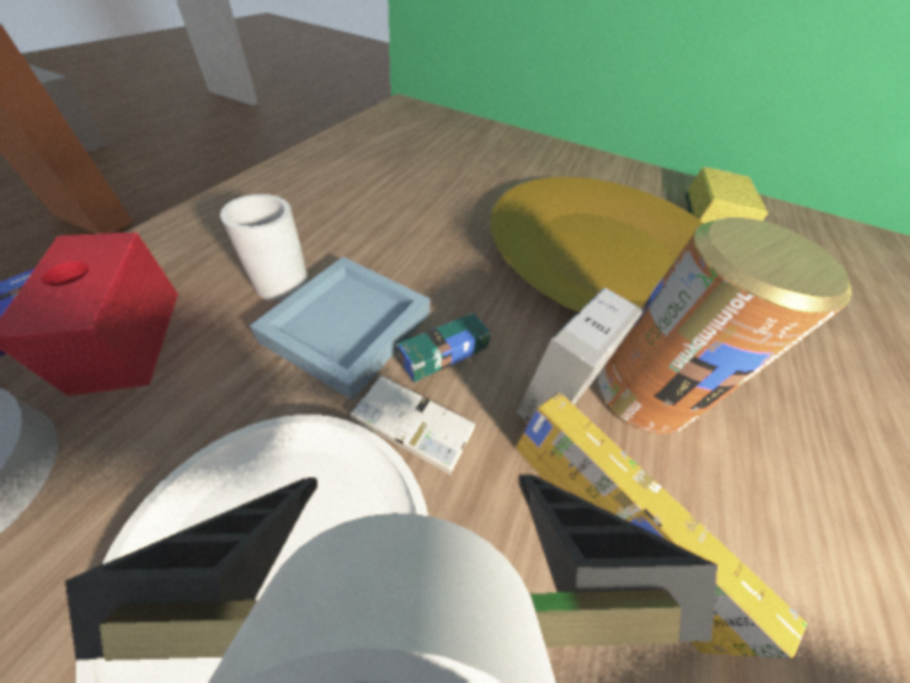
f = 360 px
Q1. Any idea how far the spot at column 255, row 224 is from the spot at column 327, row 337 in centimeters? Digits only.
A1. 10.1

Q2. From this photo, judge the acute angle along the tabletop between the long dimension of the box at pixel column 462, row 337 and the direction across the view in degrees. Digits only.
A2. 33

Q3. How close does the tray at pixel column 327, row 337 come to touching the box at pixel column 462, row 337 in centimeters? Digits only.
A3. 0.6

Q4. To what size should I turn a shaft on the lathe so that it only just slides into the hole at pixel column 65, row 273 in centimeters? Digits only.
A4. 2.1

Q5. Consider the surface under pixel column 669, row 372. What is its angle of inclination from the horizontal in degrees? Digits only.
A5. 90

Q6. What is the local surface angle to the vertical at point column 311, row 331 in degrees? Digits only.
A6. 90

